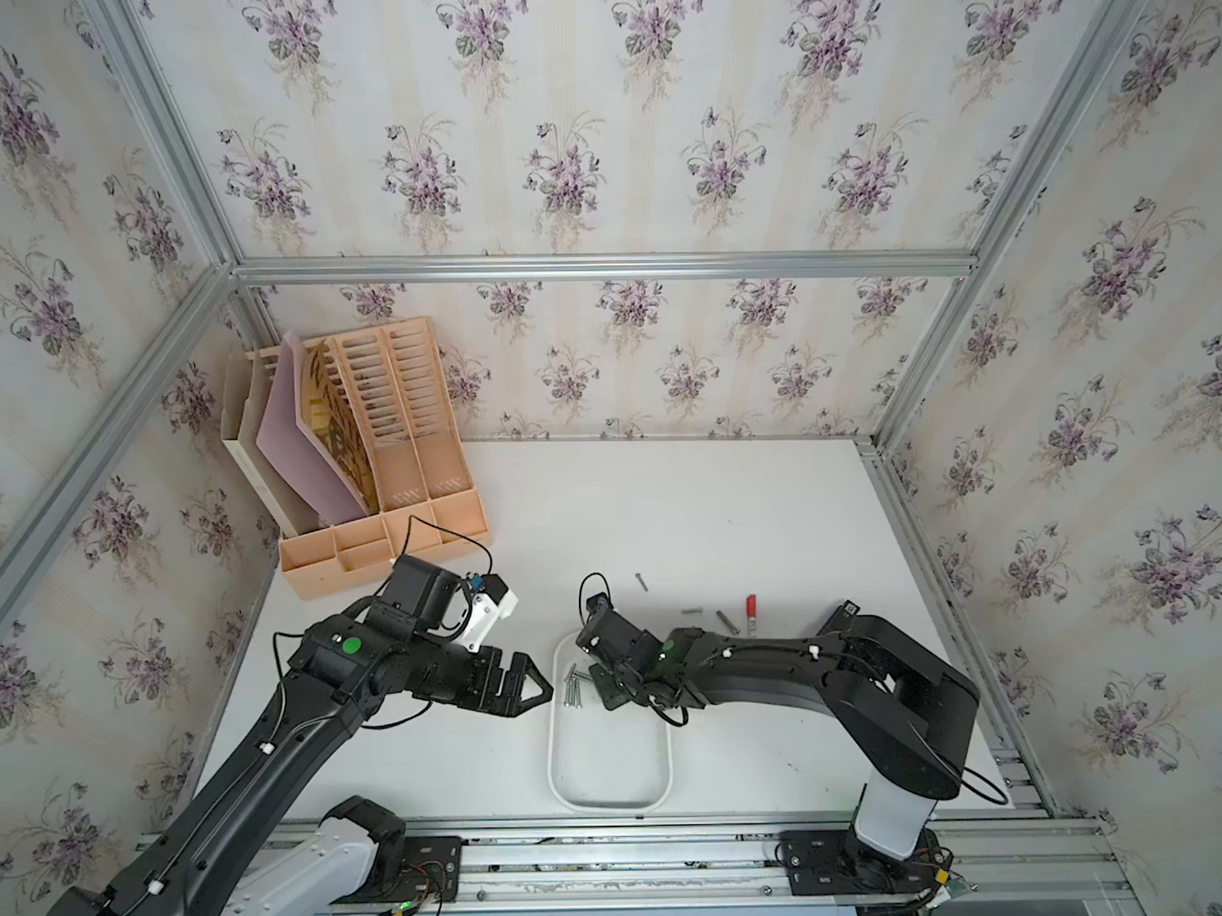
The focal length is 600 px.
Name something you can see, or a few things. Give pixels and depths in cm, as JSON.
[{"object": "patterned brown book", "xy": [325, 390], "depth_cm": 102.4}, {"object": "aluminium front rail", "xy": [550, 867], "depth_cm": 76.3}, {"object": "beige folder", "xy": [243, 409], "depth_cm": 84.4}, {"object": "purple folder", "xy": [286, 445], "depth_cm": 85.7}, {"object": "peach plastic desk organizer", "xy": [395, 382], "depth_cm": 109.3}]
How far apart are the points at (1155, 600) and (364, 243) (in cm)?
120.0
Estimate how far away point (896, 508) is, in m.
1.16
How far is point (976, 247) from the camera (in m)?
0.96
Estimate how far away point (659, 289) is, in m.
1.03
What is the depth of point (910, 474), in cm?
120.5
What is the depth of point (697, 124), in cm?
84.6
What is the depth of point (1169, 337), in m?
0.71
